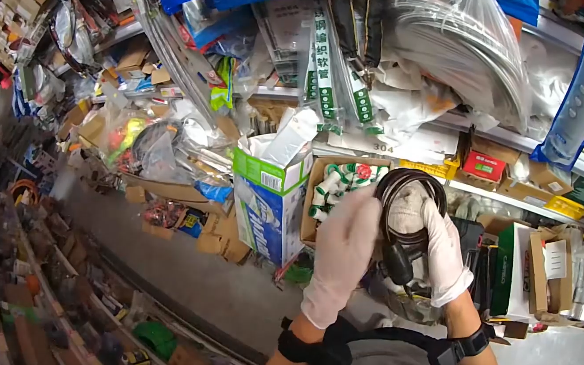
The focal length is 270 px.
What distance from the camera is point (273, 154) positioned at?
0.862 m

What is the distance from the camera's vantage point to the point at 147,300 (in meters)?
1.230

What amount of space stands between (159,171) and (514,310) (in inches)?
54.24

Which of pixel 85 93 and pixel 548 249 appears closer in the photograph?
pixel 548 249

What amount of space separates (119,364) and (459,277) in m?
1.101

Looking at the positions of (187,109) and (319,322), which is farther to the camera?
(187,109)

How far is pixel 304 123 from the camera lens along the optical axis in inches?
29.91

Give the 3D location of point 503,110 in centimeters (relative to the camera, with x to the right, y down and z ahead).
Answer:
(34.4, -12.9, 33.5)

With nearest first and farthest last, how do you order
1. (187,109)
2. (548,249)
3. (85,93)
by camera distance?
(548,249), (187,109), (85,93)

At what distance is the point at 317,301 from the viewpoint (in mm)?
275

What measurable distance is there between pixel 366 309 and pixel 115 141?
4.814ft

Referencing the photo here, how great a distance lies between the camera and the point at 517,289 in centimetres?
56.0

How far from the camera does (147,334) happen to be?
0.962m

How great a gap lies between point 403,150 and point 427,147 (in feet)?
0.286

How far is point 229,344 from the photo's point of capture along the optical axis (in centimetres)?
122.7

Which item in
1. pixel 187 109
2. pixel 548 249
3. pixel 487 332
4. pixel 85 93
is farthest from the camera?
pixel 85 93

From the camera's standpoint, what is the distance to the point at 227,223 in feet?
4.045

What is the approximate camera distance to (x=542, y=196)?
0.642 m

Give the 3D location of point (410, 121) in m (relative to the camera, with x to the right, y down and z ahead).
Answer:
(0.279, -0.150, 0.591)

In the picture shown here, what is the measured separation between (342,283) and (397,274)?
0.243ft

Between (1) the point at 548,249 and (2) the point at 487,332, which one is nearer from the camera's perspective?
(2) the point at 487,332

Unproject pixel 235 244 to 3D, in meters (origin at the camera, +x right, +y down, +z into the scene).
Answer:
(-0.272, 0.294, 1.252)

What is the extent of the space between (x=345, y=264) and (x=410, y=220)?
99 mm
